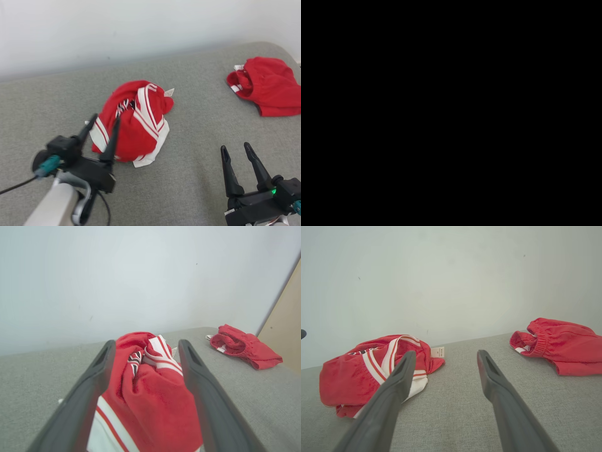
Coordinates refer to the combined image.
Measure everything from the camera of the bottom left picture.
<question>At what distance from the camera does the red garment at 243,349 appear? Tell me briefly.</question>
<answer>Approximately 0.398m.</answer>
<question>Whats the length of the red garment at 243,349
Tell me briefly.</question>
<answer>around 0.187m</answer>
